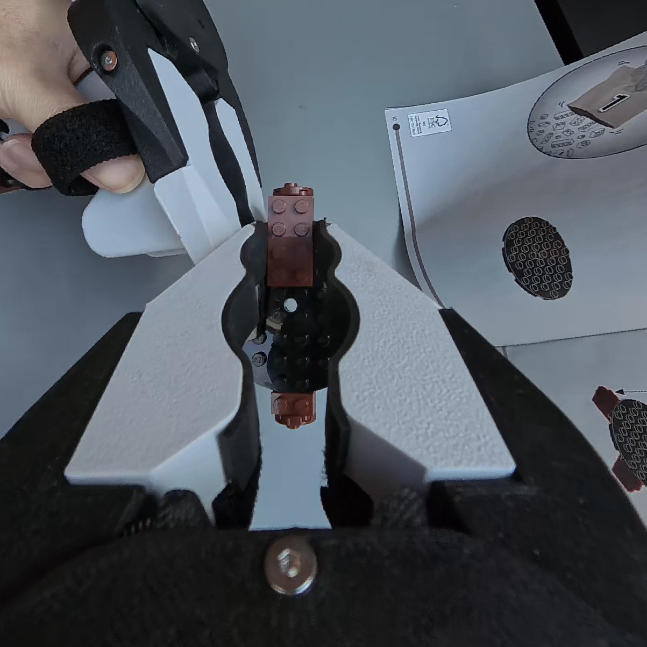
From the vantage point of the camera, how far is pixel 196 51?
0.15m

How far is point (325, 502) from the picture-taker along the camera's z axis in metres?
0.25

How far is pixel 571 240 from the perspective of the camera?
0.670 ft

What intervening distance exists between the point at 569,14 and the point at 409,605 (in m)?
0.42

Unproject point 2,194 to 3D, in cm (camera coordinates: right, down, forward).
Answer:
(-18.2, -7.4, 22.4)

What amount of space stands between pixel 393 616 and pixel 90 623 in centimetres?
3.2

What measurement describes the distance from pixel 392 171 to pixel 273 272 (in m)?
0.16

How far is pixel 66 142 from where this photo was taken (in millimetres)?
128

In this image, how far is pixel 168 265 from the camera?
242 millimetres

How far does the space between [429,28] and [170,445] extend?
0.34 meters

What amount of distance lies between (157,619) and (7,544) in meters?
0.03

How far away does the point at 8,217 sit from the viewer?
8.81 inches

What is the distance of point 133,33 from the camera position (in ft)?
0.39

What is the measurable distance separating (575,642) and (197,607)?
0.04 metres

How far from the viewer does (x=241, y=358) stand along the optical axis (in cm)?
8.4

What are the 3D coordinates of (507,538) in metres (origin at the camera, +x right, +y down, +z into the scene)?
(0.023, 0.027, 0.062)

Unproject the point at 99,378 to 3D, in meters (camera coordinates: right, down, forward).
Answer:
(-0.041, 0.009, 0.079)

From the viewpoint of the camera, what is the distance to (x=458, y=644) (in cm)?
5.0
